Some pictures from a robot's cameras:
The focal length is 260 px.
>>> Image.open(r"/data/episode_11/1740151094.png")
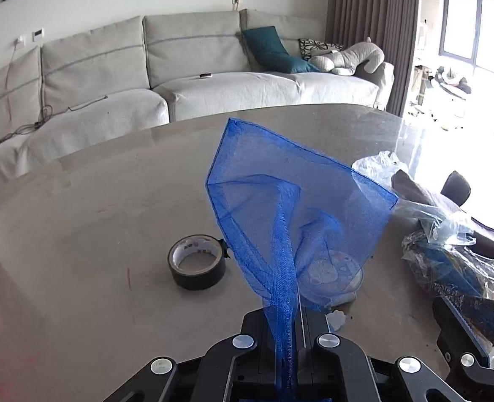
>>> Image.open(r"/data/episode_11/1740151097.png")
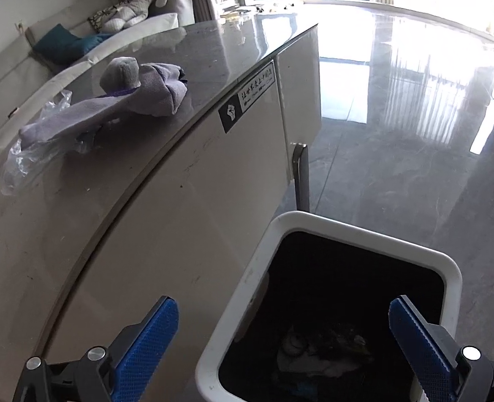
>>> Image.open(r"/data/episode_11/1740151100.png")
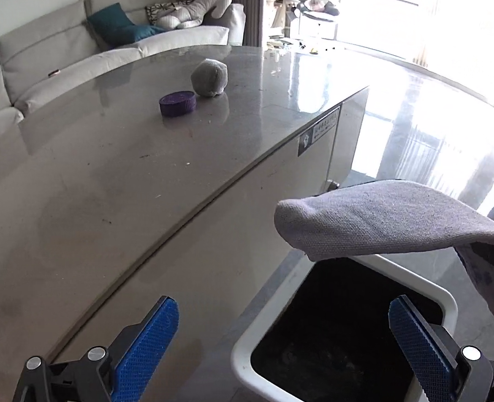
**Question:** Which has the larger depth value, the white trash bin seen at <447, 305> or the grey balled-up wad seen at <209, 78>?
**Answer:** the grey balled-up wad

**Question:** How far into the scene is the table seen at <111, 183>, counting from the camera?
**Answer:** 19.9 cm

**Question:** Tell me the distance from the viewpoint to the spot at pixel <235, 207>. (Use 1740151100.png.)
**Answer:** 21.0 cm

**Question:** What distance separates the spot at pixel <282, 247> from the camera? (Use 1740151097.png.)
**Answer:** 25.6 cm

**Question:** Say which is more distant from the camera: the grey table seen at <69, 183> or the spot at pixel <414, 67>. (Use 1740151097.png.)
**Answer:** the spot at pixel <414, 67>

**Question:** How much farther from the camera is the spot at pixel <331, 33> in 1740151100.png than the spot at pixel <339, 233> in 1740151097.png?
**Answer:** 288.0 cm

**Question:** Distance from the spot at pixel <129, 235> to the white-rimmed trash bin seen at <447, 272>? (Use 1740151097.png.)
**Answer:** 27.2 cm

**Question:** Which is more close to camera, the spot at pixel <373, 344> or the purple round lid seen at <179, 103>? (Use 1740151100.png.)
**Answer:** the purple round lid seen at <179, 103>

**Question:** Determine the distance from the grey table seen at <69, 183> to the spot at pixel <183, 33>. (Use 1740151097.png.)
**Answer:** 45.2 cm

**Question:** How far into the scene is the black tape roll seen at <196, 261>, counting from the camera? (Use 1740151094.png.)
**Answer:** 22.5 cm

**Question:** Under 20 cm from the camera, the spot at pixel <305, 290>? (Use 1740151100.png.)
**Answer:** no

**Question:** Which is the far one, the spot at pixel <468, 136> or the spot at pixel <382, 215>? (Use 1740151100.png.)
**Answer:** the spot at pixel <468, 136>

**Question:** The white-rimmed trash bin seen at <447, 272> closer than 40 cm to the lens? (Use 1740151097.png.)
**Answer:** yes

